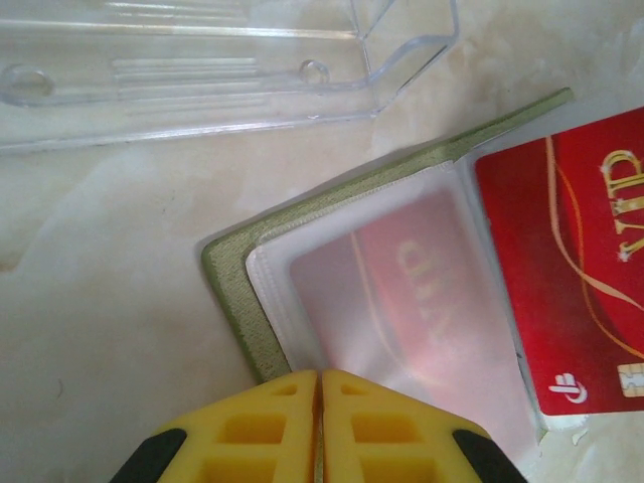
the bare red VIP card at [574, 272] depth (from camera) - 4.3 inches
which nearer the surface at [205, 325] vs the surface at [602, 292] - The surface at [205, 325]
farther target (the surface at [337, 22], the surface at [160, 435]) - The surface at [337, 22]
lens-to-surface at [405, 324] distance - 4.2 inches
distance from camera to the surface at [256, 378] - 3.5 inches
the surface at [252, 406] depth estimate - 2.8 inches
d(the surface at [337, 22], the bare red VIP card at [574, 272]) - 3.7 inches
